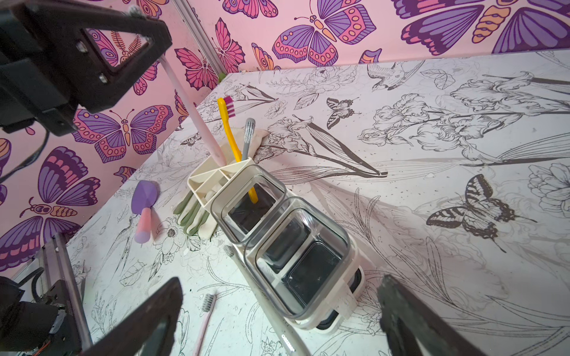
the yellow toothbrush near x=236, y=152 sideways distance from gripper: left: 5.9 centimeters
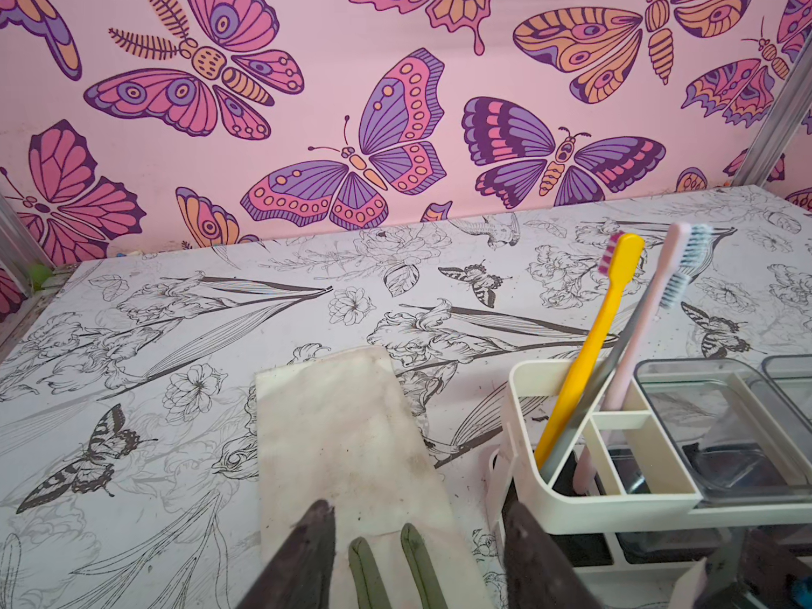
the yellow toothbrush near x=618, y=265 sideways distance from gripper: right: 10.1 centimeters
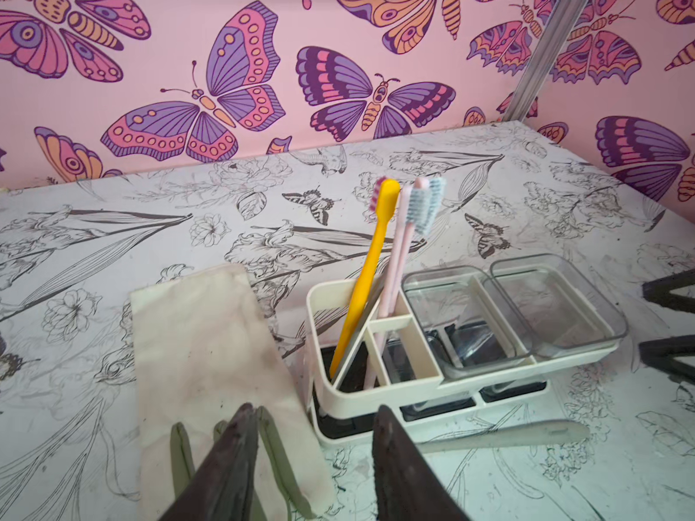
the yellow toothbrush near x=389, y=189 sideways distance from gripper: right: 4.3 centimeters
